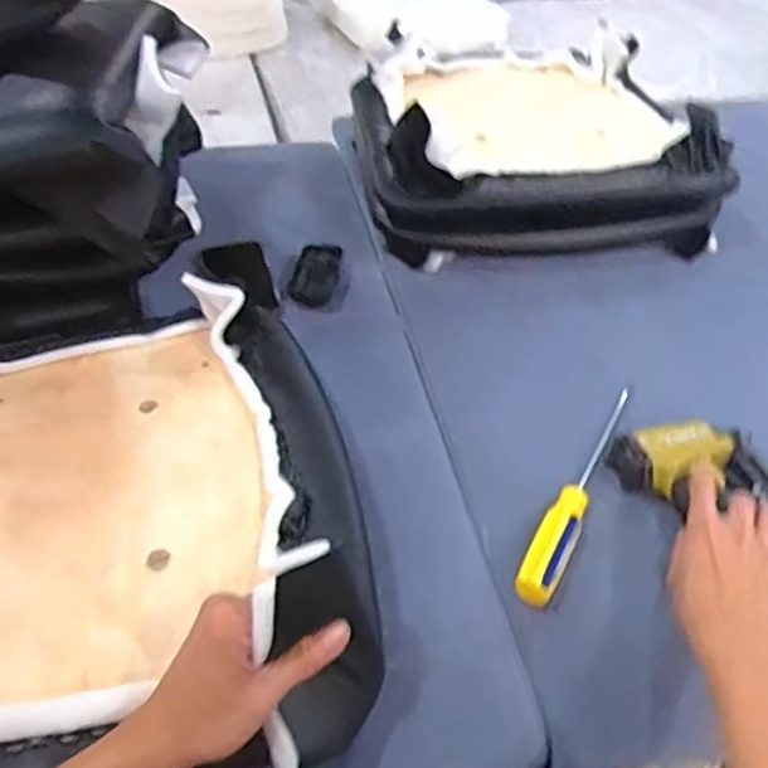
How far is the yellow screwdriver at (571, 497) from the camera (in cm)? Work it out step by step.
Opposite edges: (625, 387), (528, 605)
Physical size across the view ≈ 21.7 cm
Size in pixels = √((625 − 528)² + (605 − 387)²) = 239 px
Focal length ≈ 700 px
Distance = focal length × physical size ÷ size in pixels = 700 × 21.7 ÷ 239 = 63.6 cm
